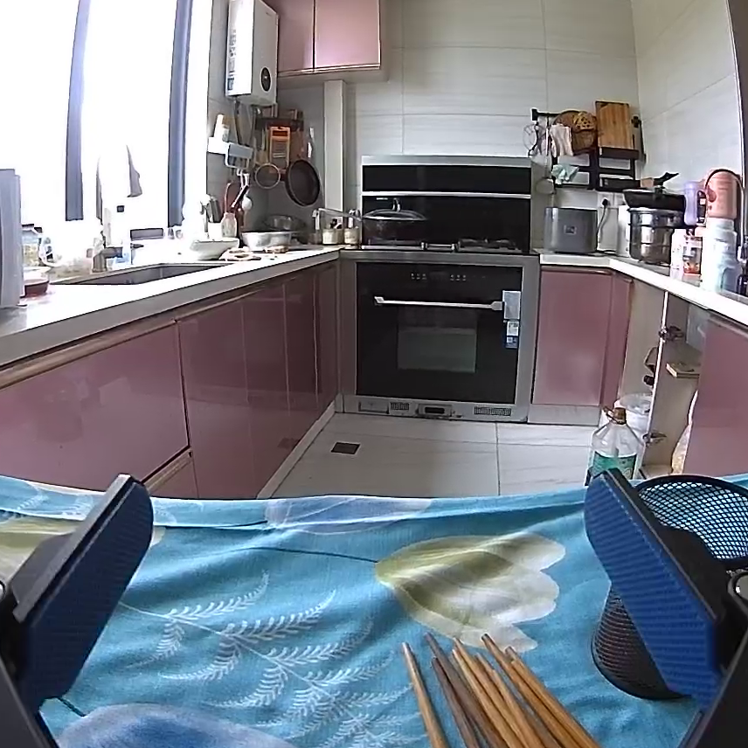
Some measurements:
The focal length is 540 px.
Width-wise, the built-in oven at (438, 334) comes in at 0.88 m.
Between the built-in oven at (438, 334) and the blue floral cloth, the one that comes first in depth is the blue floral cloth.
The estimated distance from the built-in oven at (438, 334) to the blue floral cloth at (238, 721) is 2.30 m.
